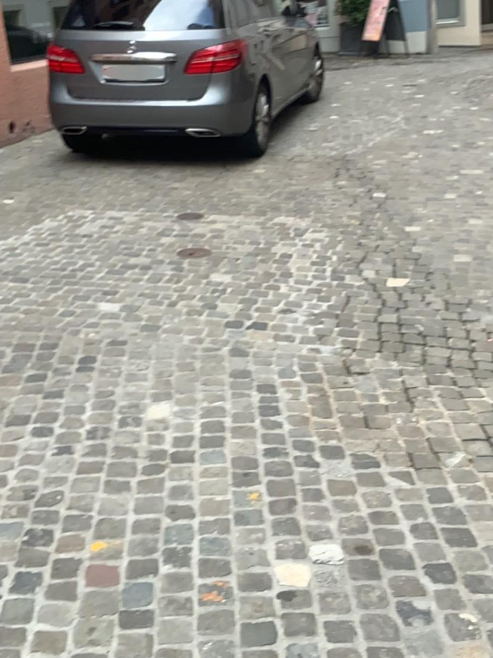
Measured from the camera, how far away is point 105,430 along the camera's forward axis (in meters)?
3.34

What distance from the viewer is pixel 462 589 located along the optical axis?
253 centimetres

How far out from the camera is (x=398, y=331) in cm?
418

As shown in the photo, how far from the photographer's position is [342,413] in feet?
11.4

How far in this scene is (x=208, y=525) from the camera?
2.80m

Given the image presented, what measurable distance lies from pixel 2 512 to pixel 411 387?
1.63 metres

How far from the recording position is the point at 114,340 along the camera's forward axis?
4.10 meters

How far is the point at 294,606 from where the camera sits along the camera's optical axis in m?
2.46

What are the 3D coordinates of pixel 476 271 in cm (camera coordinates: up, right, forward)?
(30, 121, 483)

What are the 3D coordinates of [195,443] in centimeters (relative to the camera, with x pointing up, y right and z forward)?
(-39, -17, 325)

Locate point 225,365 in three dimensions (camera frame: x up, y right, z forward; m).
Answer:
(-0.15, -0.08, 3.86)

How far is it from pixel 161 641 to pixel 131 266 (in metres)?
2.90

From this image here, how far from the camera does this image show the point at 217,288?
4.69 meters

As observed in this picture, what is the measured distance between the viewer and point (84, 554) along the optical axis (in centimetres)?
267
